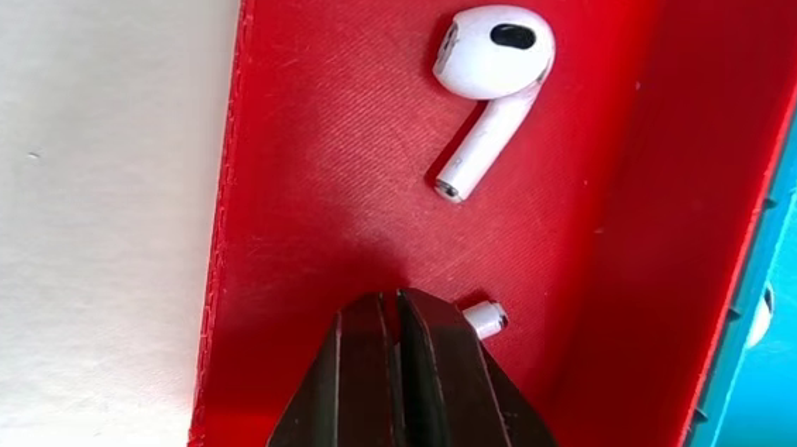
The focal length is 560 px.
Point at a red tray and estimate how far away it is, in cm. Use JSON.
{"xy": [607, 226], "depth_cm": 11.2}
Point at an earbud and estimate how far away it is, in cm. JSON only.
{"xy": [497, 54], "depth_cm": 9.2}
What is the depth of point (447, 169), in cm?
10.2
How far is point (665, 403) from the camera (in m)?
0.097
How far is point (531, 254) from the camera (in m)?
0.113
